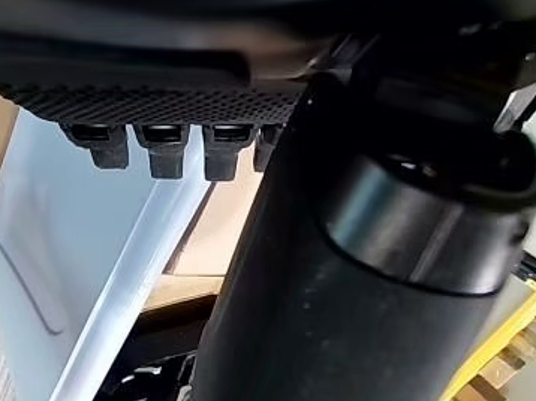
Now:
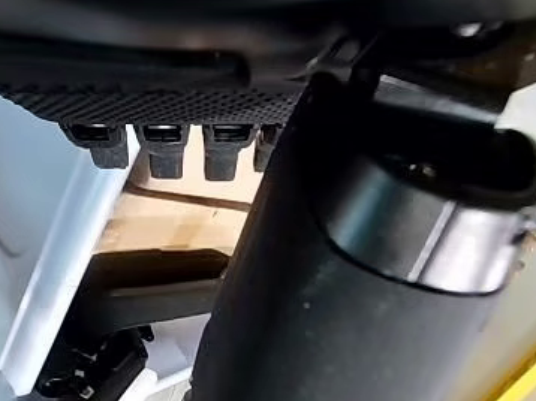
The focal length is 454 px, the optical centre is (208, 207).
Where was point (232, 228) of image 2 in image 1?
hidden
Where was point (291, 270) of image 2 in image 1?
on the gripper
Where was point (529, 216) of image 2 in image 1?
on the gripper
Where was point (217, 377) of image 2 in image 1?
on the gripper
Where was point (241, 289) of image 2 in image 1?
on the gripper
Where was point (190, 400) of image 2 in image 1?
on the gripper
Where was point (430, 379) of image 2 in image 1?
on the gripper
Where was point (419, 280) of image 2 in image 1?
on the gripper
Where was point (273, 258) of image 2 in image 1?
on the gripper
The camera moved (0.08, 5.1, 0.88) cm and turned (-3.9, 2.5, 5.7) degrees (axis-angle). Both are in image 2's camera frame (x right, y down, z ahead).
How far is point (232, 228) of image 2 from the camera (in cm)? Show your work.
Match in image 1: hidden, so can't triangulate
Depth: about 54.3 cm
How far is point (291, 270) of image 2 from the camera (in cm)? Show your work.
Match in image 1: it moves with the camera, so can't triangulate
Depth: about 6.0 cm
